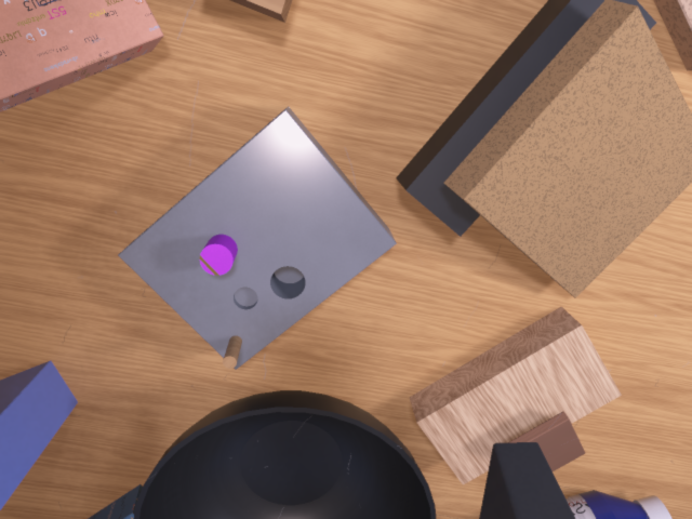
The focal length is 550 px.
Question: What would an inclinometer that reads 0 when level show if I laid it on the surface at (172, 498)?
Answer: 59 degrees.

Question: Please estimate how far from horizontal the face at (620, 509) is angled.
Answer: 80 degrees.

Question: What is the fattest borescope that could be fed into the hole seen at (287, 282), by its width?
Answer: 1.9 centimetres.

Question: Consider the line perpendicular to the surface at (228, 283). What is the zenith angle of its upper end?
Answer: 0 degrees.

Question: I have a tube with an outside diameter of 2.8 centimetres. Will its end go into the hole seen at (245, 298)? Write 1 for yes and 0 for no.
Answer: 0

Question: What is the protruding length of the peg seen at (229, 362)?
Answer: 2.4 centimetres.

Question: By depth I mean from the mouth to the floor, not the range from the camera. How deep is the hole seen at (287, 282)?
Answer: 2.4 centimetres.

